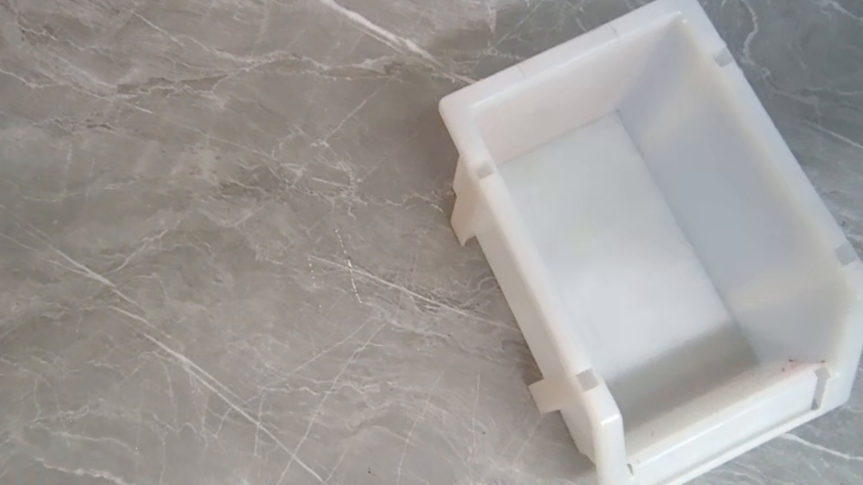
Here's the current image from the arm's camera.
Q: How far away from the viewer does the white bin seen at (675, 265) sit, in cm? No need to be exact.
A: roughly 32 cm
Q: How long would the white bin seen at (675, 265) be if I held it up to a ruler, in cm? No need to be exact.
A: roughly 18 cm
